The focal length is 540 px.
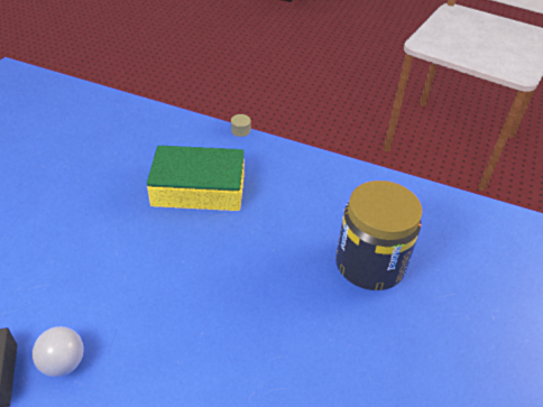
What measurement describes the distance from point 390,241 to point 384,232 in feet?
0.05

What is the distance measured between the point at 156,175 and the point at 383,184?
25.5cm

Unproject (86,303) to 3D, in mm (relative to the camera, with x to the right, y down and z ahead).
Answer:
(-185, 100, 544)

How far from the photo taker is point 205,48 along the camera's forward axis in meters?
2.68

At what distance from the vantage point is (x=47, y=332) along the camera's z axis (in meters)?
0.47

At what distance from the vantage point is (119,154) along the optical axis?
2.311ft

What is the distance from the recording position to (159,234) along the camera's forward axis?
0.61 m

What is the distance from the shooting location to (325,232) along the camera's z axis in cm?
62.4

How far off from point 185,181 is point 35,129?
0.872 ft

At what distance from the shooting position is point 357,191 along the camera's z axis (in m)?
0.54

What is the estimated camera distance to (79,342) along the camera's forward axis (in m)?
0.48

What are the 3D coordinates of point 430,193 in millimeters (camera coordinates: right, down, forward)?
(194, -13, 675)

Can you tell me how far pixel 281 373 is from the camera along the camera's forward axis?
502mm

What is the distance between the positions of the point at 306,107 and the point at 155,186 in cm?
181.3

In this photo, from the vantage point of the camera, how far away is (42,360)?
463 mm

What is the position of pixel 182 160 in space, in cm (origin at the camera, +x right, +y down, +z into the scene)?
(-10.6, -5.1, 64.1)
